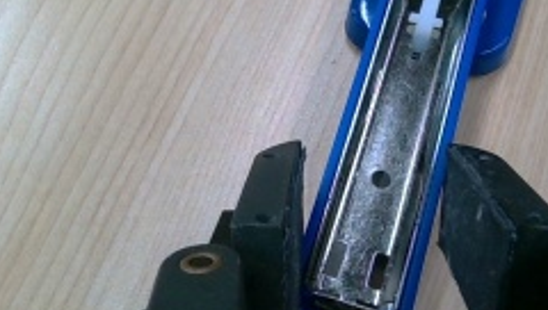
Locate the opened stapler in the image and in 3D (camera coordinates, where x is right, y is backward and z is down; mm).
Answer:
(400, 188), at (26, -99, 7)

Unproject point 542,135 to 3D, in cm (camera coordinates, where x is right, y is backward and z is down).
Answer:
(7.7, -13.5, -0.6)

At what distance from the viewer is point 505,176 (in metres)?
0.083

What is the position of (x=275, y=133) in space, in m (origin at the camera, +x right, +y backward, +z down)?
(0.001, -0.149, -0.006)

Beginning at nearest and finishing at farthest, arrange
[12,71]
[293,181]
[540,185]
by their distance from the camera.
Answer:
[293,181] → [540,185] → [12,71]

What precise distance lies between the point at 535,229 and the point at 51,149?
140mm

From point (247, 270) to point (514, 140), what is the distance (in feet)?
0.317

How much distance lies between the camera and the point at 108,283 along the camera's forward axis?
0.141m

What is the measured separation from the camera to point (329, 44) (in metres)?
0.157

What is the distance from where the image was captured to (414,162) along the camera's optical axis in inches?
3.95

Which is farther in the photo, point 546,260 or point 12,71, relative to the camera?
point 12,71

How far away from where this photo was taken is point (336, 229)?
0.100 m

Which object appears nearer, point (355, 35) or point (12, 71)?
point (355, 35)

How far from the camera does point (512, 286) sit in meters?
0.071

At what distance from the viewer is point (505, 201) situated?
0.075m

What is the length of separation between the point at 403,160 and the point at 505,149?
5.2 centimetres

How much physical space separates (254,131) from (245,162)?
0.034ft

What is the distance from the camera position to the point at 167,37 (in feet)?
0.547
